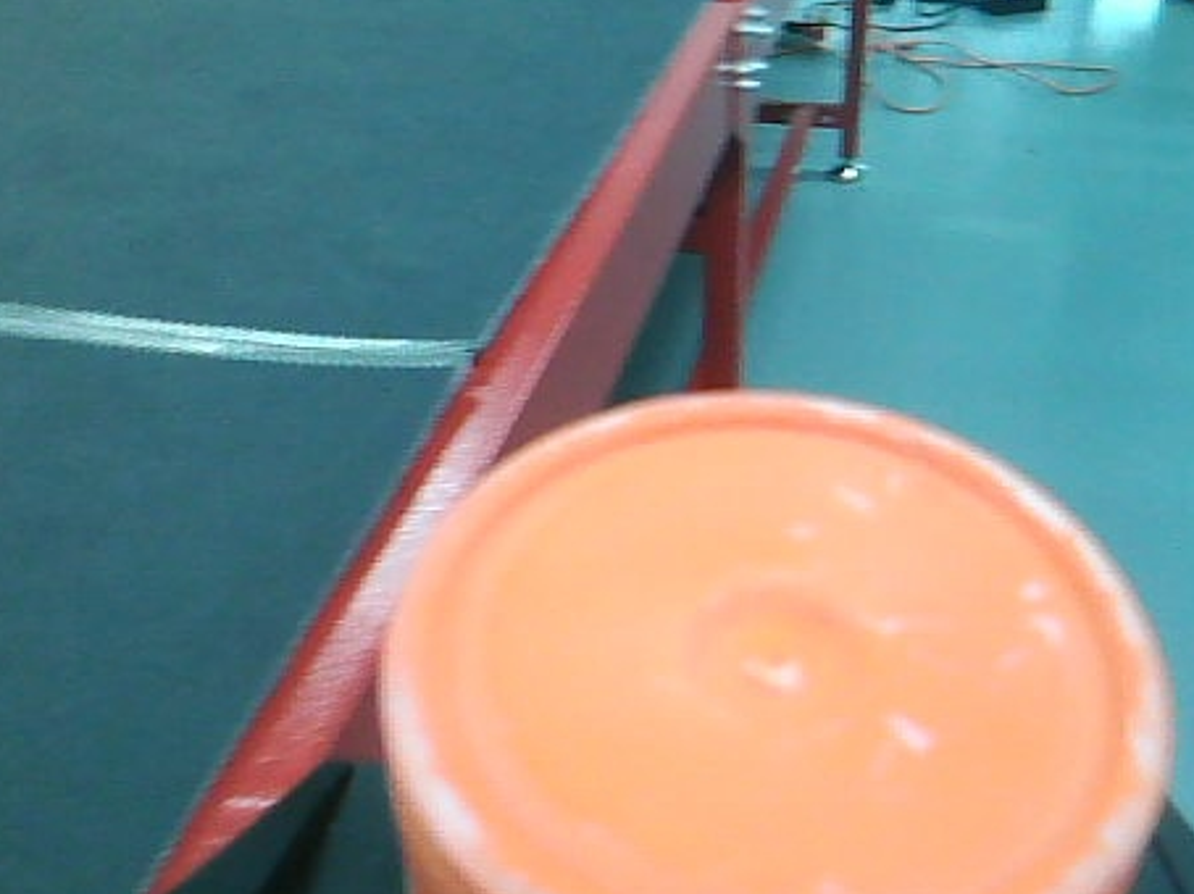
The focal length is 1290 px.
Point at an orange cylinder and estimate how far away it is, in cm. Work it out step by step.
Pixel: (777, 711)
Edge pixels: (393, 775), (1166, 775)
Span in pixels = 1166 - 393 = 773 px
True span ≈ 4.9 cm
Distance = focal length * true span / span in pixels = 1290 * 4.9 / 773 = 8.2 cm
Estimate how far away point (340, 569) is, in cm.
57.3
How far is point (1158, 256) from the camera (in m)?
3.169
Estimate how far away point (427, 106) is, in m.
0.933
